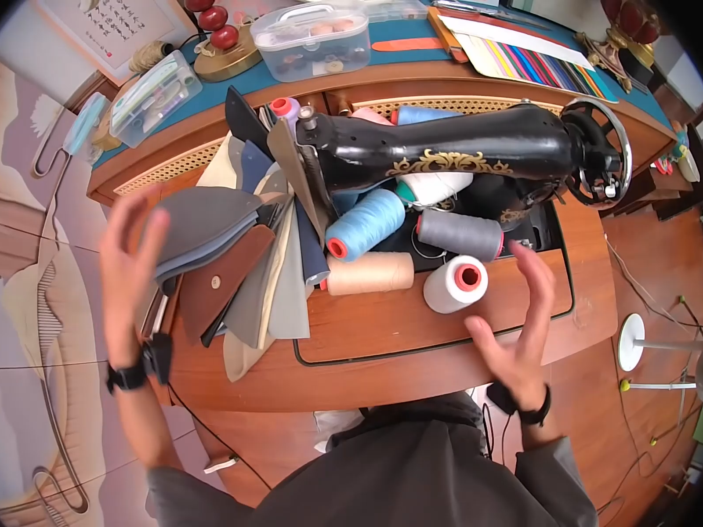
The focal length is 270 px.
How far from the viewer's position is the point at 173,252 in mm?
320

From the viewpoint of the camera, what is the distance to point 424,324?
0.330 meters

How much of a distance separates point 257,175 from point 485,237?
304 mm

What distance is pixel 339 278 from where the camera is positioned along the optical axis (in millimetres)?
305

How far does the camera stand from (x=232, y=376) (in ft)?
1.064

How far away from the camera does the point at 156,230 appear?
0.625 feet

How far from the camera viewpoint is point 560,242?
333 millimetres

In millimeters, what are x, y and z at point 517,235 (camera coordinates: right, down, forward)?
(322, -58, 451)

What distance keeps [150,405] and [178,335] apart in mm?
135

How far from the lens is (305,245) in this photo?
1.005ft

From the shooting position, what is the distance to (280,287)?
0.300 meters

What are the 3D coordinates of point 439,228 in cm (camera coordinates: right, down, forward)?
(10.6, -4.3, 31.0)

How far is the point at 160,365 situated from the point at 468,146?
0.387m

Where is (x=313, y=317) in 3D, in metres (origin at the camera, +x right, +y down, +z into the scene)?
(-0.050, 0.070, 0.344)

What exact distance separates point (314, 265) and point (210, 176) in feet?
0.789

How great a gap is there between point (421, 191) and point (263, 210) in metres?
0.200

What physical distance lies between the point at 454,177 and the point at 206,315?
0.374 m

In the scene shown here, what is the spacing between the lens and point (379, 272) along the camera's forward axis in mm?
304
